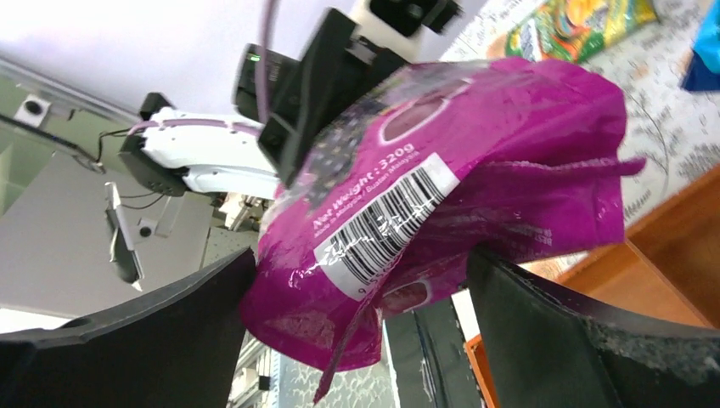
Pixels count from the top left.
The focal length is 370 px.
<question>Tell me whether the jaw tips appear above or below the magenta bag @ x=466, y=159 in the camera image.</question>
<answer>below</answer>
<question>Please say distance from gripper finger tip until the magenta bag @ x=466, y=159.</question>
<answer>6.7 cm</answer>
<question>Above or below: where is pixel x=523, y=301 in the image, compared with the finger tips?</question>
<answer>below</answer>
